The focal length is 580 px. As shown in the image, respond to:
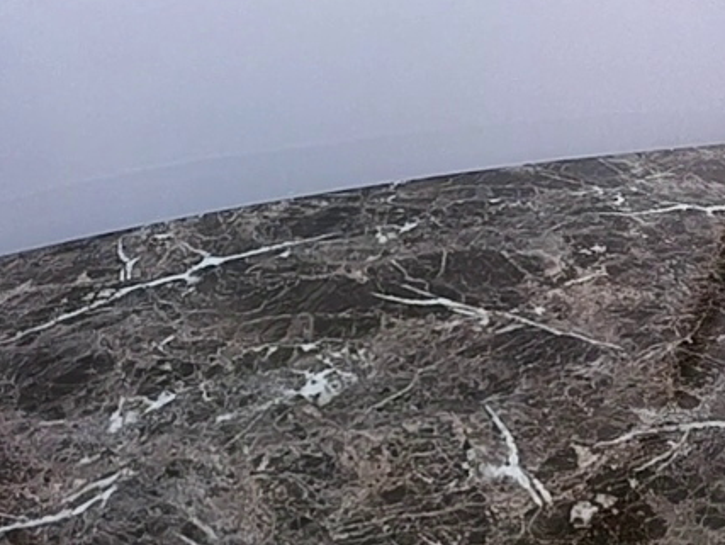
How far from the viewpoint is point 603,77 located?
61.0 cm

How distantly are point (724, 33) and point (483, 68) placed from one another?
0.389m

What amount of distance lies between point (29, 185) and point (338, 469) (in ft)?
1.280

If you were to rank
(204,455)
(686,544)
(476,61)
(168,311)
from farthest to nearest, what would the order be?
(476,61) > (168,311) > (204,455) > (686,544)

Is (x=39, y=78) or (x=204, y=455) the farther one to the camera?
(x=39, y=78)

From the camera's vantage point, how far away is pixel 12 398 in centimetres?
31.3

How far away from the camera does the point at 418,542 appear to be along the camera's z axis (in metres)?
0.241

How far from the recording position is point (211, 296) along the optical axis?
1.322ft

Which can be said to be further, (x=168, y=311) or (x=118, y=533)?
(x=168, y=311)

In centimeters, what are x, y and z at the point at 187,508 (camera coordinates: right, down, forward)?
(-8.3, 11.3, 25.5)

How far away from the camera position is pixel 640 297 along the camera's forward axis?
15.48 inches

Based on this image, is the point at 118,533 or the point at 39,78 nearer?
the point at 118,533

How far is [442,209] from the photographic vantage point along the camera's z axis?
50.6 centimetres

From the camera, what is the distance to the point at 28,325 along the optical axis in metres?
0.376

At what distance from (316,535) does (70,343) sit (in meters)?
0.222

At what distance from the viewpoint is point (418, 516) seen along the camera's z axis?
25.2 cm

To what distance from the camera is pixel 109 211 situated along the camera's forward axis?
505mm

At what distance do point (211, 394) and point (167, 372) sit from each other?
1.45 inches

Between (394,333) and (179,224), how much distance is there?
23.5cm

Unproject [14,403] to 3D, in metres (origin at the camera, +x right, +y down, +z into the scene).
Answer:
(-0.215, 0.080, 0.310)

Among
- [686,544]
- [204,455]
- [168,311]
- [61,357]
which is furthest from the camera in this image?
[168,311]

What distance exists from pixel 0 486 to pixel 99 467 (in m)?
0.059

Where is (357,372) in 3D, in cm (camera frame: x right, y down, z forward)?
(-0.3, 5.8, 33.6)
